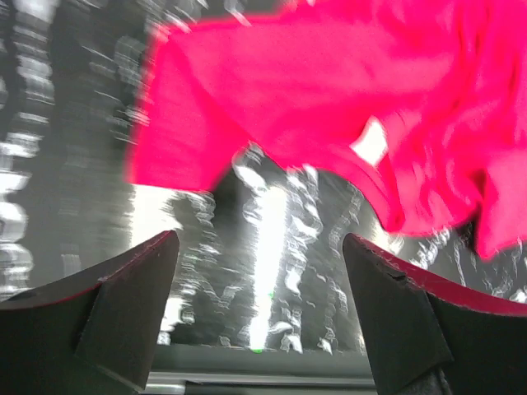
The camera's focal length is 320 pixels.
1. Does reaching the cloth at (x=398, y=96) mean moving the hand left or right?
right
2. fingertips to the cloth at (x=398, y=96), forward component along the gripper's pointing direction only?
21.8 centimeters
